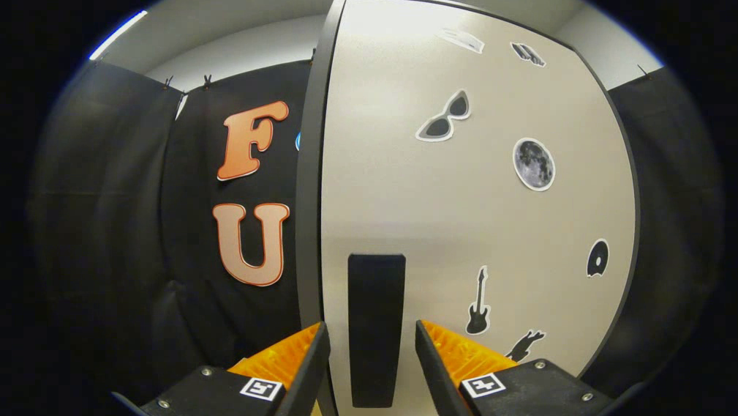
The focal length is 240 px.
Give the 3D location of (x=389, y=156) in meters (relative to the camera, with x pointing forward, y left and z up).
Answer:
(0.160, -0.014, 0.041)

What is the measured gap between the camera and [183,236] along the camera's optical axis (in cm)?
71.6

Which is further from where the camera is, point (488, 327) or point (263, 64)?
point (263, 64)

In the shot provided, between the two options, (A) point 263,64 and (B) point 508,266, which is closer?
(B) point 508,266

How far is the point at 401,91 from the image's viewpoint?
164mm

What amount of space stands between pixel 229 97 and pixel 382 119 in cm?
95.1

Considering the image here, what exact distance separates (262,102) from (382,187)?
0.83 metres

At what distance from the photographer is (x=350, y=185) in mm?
159

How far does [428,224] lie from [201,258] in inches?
35.07

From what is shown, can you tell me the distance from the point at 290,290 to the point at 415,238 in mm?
647

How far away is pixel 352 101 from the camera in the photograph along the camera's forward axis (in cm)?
16.4

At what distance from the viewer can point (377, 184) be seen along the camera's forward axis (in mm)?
159

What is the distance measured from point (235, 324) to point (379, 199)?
889 millimetres

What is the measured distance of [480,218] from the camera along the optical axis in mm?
155

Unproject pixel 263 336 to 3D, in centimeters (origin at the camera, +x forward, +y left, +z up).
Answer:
(68.0, 38.2, -51.9)

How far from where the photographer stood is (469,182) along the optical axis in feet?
0.52

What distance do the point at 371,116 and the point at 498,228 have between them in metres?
0.13

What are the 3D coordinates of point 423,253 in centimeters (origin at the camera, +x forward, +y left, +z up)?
(15.4, -3.6, -3.4)

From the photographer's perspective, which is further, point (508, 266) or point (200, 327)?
point (200, 327)

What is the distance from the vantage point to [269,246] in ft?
2.28

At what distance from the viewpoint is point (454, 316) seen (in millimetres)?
148
